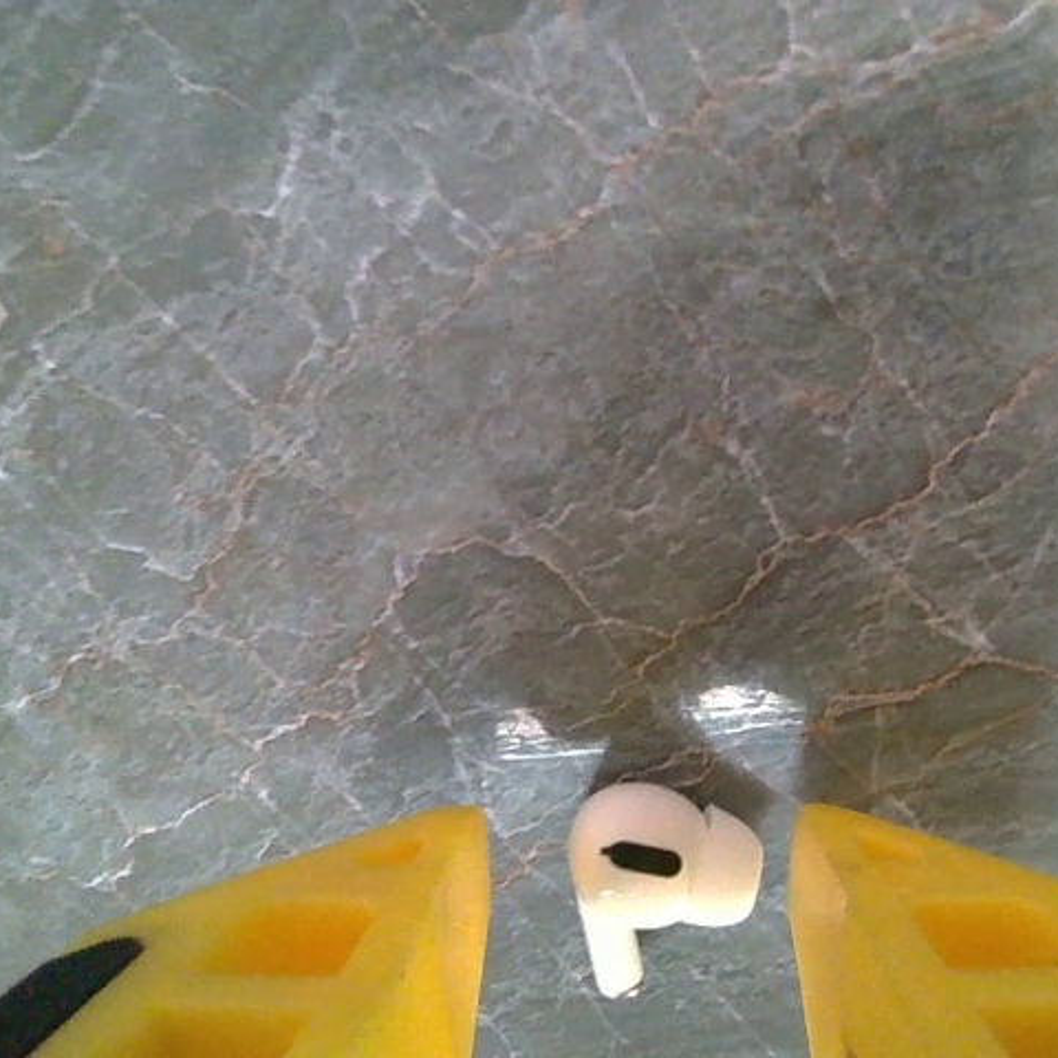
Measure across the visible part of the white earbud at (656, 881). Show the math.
True size ~ 2.2 cm
Endpoints: (576, 900), (761, 858)
Apparent size = sqrt((761 - 576)**2 + (900 - 858)**2) = 190 px
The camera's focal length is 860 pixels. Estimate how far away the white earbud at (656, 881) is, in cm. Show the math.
Distance = focal length * true size / apparent size = 860 * 2.2 / 190 = 10.0 cm
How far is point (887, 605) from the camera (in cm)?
8.9
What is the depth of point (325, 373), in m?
0.10
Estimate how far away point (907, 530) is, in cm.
8.6
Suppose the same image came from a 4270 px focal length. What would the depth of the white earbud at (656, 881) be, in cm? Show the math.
Distance = focal length * true size / apparent size = 4270 * 2.2 / 190 = 49.4 cm
